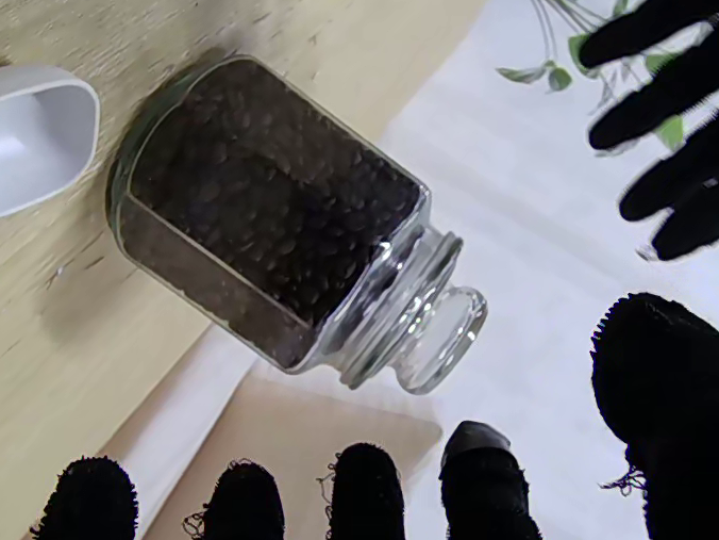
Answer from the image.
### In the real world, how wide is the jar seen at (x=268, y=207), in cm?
11.1 centimetres

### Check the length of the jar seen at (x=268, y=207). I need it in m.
0.183 metres

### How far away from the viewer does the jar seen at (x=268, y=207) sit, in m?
0.245 metres

